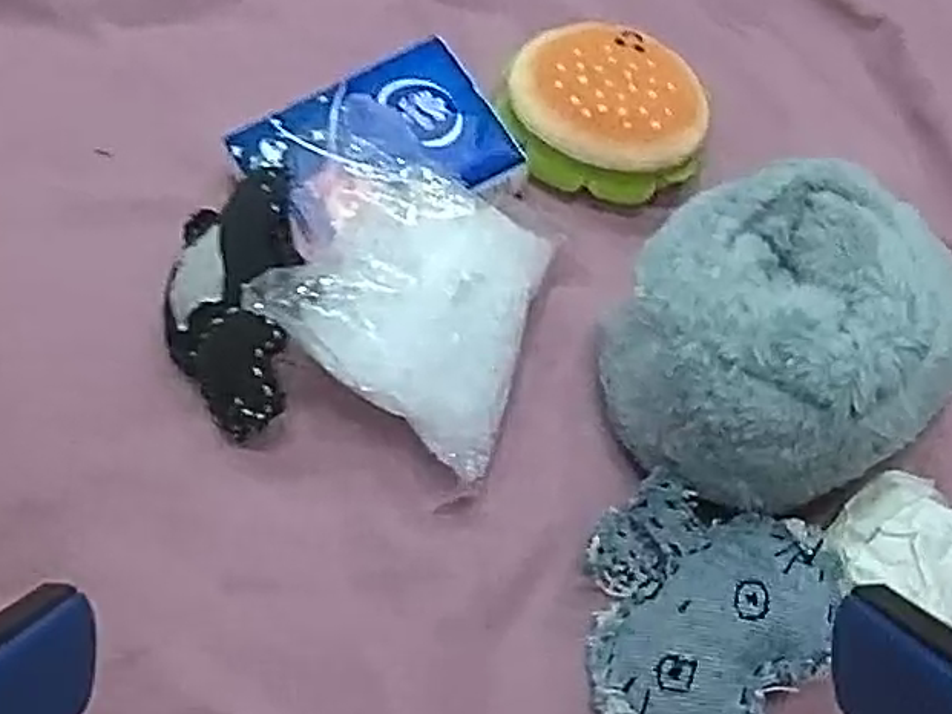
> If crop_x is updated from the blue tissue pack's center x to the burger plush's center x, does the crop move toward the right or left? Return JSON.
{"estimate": "right"}
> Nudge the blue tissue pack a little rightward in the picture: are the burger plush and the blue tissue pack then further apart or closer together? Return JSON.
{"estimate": "closer together"}
